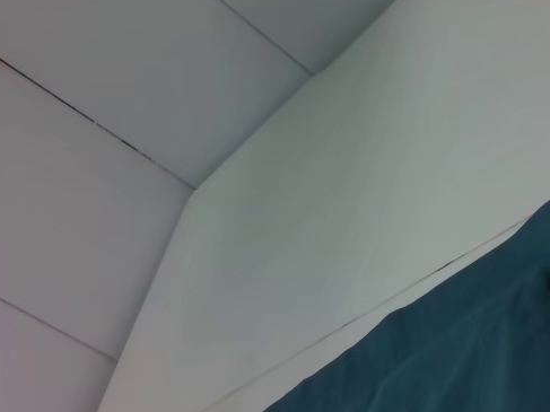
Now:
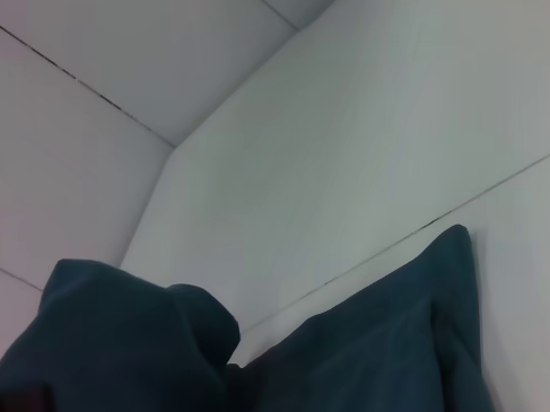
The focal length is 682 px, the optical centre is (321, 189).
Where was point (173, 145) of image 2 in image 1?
[192, 186]
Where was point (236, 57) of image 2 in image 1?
[252, 100]
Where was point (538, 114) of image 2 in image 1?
[547, 159]
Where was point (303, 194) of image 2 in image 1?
[320, 236]
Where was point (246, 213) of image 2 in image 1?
[264, 255]
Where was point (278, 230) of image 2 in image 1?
[296, 272]
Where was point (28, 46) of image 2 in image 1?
[52, 94]
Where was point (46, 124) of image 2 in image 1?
[69, 169]
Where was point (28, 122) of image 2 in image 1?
[51, 167]
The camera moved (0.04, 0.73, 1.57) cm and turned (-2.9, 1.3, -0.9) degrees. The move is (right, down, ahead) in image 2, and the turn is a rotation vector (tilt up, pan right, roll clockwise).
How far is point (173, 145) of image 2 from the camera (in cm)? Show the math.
In image 1: (192, 186)
Lens distortion: small
Without the rotation = (192, 186) rotated by (2.9, -1.3, 0.9) degrees = (176, 149)
Shift in y = 149 - 145 = 4 px, too small to triangulate
Depth by eye ≈ 131.1 cm
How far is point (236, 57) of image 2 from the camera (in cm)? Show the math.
In image 1: (252, 100)
Lens distortion: small
Without the rotation = (252, 100) rotated by (2.9, -1.3, 0.9) degrees = (237, 63)
Shift in y = 63 - 57 = 6 px, too small to triangulate
Depth by eye ≈ 114.2 cm
